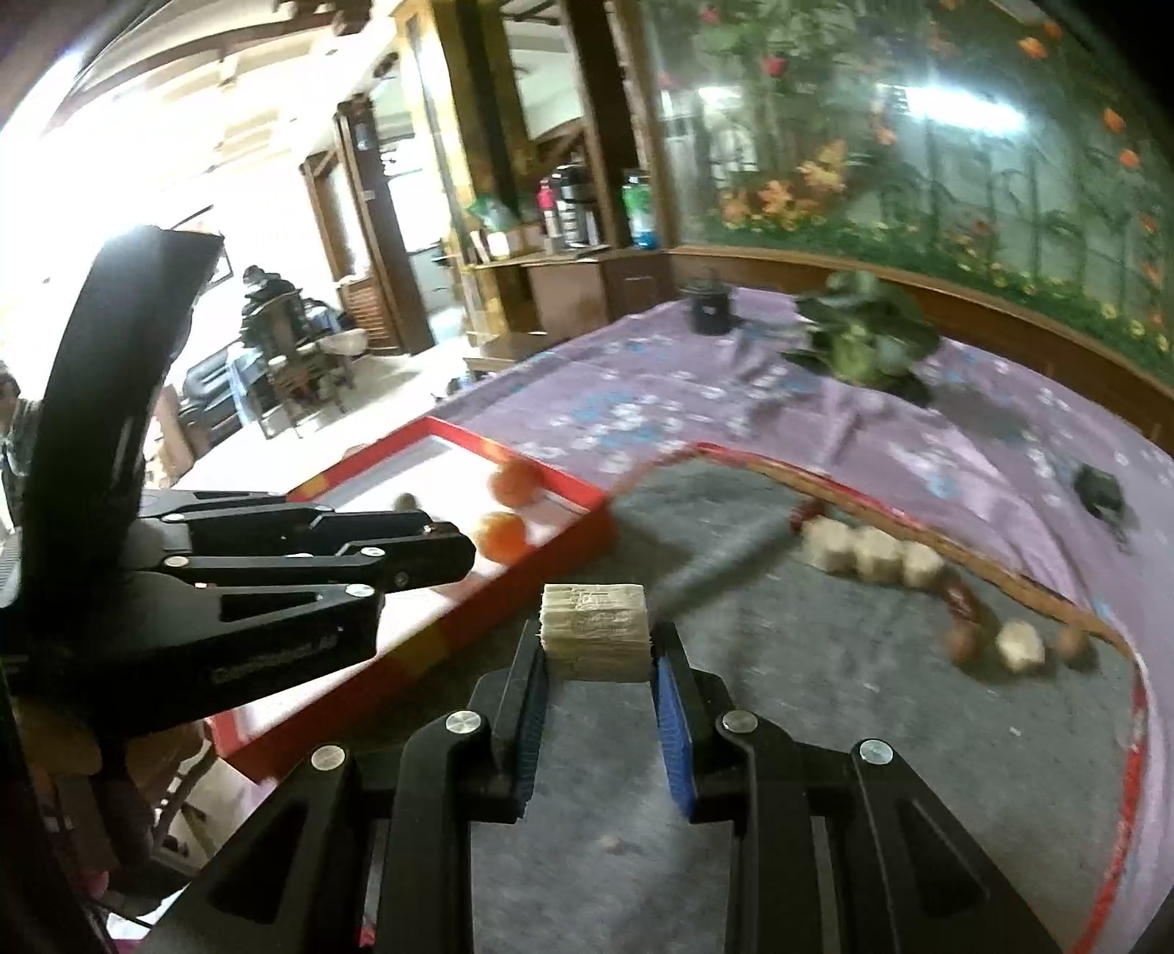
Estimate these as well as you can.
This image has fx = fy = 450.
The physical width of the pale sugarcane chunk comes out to 27 millimetres.
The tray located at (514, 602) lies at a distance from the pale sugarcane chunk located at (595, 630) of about 138 millimetres.
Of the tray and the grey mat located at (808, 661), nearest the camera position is the grey mat.
